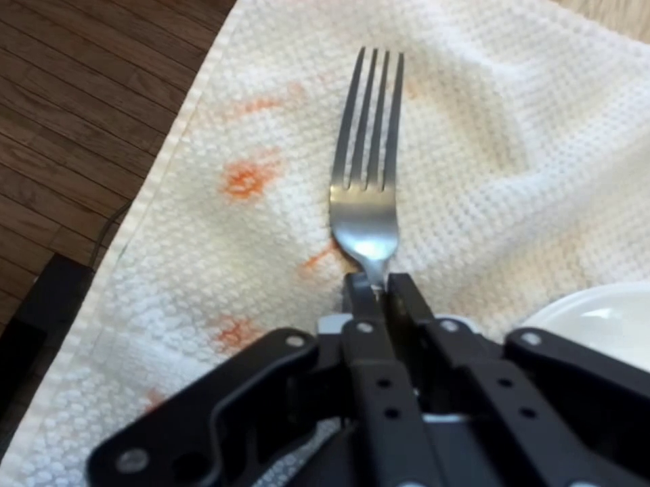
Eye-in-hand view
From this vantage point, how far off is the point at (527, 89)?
21.2 centimeters or so.
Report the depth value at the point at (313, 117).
I'd estimate 19.3 centimeters.
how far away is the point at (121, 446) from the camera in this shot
It's roughly 8.4 centimeters from the lens.
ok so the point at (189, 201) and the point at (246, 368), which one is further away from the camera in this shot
The point at (189, 201), by depth.
